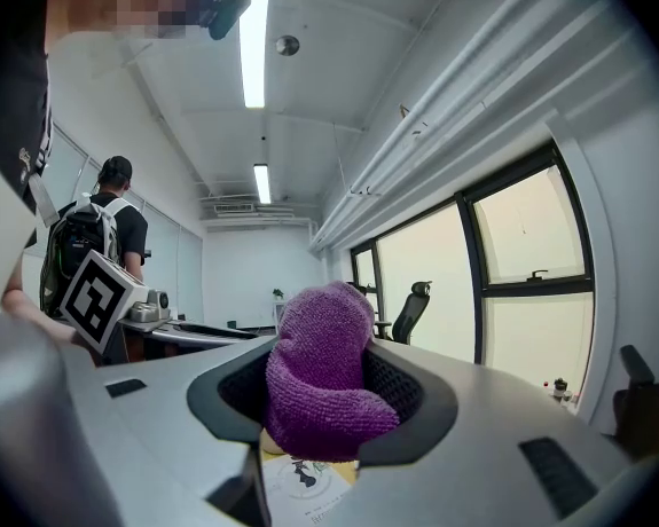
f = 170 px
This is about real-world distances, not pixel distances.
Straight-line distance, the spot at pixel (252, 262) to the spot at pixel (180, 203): 2.15 meters.
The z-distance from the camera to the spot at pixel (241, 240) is 4.14 meters.
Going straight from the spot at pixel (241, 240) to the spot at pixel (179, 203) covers 1.79 meters.
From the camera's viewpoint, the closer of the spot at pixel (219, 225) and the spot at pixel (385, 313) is the spot at pixel (385, 313).
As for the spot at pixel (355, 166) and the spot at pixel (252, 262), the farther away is the spot at pixel (252, 262).
